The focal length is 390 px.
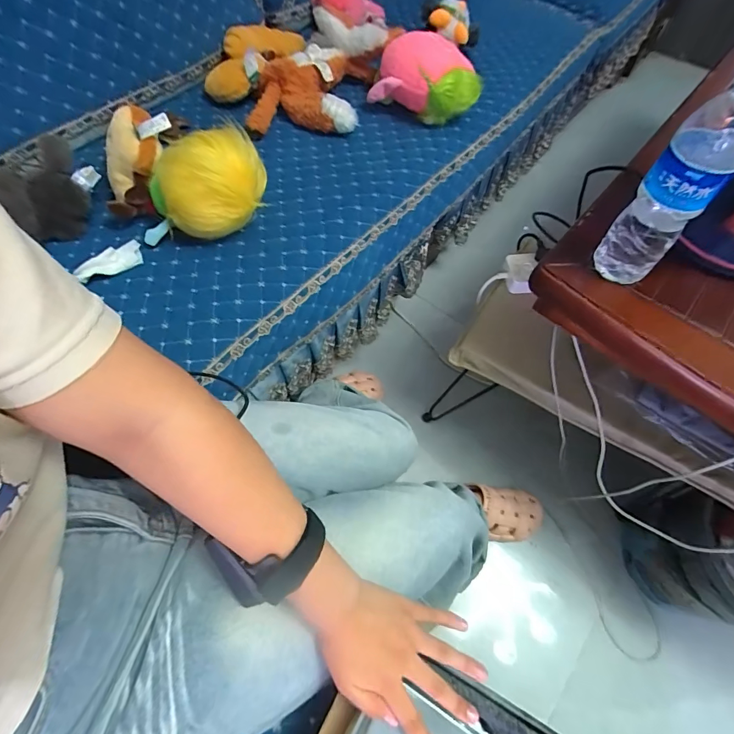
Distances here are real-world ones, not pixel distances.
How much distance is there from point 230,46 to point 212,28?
5.4 centimetres

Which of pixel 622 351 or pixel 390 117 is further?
pixel 390 117

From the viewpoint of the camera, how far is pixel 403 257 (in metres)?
0.801

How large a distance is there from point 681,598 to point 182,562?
811mm

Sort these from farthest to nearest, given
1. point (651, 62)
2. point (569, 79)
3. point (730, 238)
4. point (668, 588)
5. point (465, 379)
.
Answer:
point (651, 62), point (569, 79), point (465, 379), point (668, 588), point (730, 238)

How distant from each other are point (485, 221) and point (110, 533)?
1.311 m

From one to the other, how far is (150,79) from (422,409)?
35.12 inches

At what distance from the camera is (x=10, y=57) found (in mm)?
597

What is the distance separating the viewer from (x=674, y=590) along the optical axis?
683 millimetres

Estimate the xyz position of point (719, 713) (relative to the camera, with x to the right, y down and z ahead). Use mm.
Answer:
(599, 588, 667)

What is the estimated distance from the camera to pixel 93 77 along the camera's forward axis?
2.235ft

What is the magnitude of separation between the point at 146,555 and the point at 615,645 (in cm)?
85.0

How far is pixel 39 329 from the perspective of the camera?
0.577 feet

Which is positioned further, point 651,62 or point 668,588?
point 651,62

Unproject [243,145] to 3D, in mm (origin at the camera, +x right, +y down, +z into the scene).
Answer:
(-179, -320, 569)

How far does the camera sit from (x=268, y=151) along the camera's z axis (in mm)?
747

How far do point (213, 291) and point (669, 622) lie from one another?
100.9cm

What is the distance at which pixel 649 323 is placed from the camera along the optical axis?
469 millimetres

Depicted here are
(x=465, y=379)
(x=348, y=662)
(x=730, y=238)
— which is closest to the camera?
(x=348, y=662)

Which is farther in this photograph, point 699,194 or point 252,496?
point 699,194

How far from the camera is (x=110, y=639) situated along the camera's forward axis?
0.970ft

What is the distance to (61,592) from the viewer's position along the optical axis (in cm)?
25.7

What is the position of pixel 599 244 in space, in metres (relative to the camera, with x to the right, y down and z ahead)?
(0.290, -0.153, 0.491)
